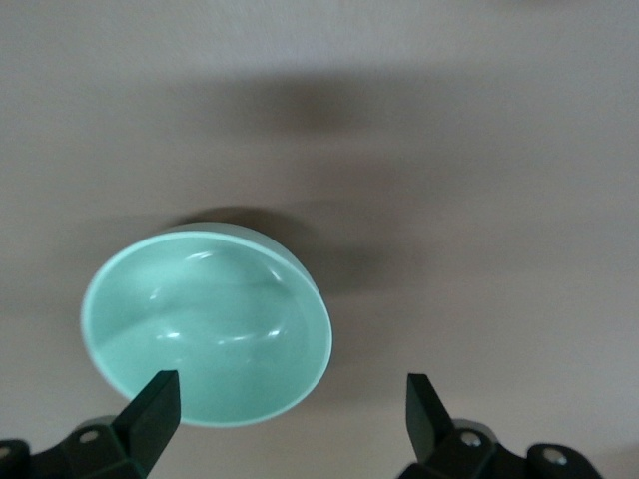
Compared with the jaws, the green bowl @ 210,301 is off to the left.
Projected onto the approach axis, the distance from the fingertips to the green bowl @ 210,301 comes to 0.094 metres.
